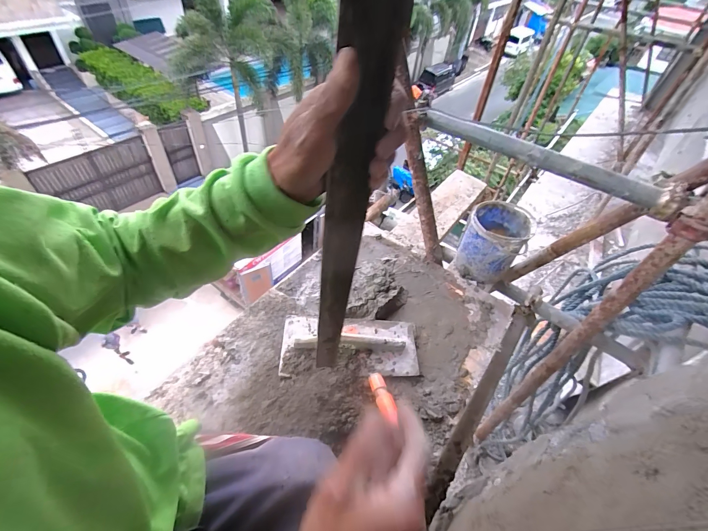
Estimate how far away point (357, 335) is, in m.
0.794
